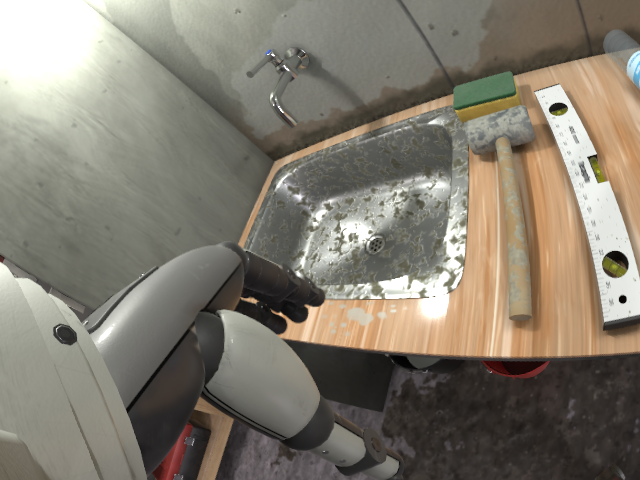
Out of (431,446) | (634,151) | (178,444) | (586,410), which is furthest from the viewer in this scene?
(178,444)

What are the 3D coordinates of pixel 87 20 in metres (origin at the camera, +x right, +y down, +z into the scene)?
(-0.577, -0.545, 0.555)

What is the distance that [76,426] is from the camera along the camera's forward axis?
0.090 ft

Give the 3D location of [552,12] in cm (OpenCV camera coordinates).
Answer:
(39.4, -38.5, 37.2)

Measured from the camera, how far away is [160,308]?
0.215 ft

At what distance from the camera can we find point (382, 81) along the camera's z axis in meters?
0.636

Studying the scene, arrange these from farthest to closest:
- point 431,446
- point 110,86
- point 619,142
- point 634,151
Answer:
point 431,446
point 110,86
point 619,142
point 634,151

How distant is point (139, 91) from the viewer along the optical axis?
0.673 metres

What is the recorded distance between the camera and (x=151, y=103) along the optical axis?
2.290ft

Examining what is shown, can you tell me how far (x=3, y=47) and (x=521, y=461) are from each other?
1.855 meters

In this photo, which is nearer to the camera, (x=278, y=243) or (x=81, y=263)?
(x=81, y=263)

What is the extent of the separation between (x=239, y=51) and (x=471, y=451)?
141.6cm

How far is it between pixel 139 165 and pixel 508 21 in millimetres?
807

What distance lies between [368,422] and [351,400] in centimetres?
26.6

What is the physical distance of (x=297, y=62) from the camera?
2.017ft

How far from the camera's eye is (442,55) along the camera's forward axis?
1.761 feet

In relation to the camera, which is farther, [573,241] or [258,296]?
[573,241]

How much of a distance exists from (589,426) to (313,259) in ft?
3.508

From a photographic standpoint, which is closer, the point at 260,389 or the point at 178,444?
the point at 260,389

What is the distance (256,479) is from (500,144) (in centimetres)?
183.7

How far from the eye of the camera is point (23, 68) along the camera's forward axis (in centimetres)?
45.0

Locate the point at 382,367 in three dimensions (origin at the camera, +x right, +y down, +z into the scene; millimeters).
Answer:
(257, 524, 1283)

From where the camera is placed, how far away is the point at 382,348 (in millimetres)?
429
